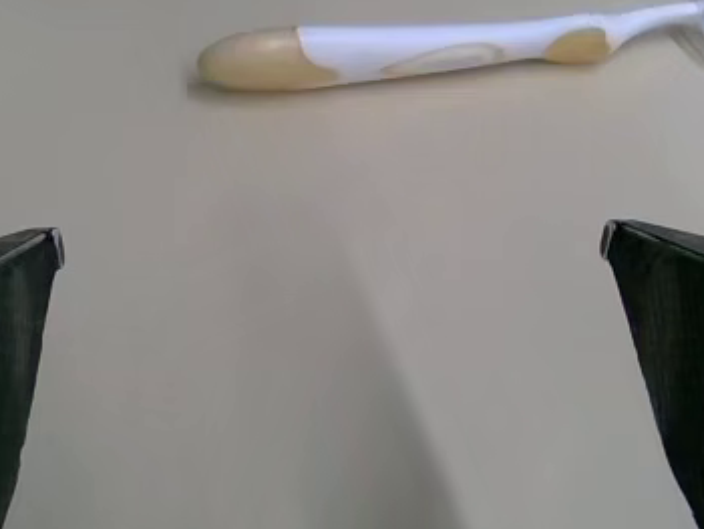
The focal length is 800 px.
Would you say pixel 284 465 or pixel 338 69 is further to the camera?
pixel 338 69

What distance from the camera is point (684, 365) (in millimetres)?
87

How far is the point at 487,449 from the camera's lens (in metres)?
0.150

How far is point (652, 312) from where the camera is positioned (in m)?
0.095

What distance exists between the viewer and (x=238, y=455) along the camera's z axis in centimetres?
13.9

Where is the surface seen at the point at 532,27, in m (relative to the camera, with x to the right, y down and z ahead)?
(0.050, -0.066, 0.219)

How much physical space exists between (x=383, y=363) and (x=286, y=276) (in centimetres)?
2.7

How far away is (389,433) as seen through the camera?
149 millimetres

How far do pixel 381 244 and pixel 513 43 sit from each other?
8.0cm

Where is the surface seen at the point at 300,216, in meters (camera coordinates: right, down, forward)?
(-0.012, -0.011, 0.176)

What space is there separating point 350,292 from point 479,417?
3.6cm

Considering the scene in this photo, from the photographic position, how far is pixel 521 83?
22.3cm

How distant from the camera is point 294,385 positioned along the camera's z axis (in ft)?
0.494

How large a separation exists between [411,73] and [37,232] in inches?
5.23

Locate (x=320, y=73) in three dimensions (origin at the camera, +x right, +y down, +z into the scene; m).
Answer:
(-0.008, -0.048, 0.195)

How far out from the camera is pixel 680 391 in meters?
0.088

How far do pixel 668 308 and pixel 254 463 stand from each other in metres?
0.077

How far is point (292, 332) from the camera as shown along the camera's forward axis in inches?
6.19

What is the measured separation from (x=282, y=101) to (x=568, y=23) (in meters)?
0.087
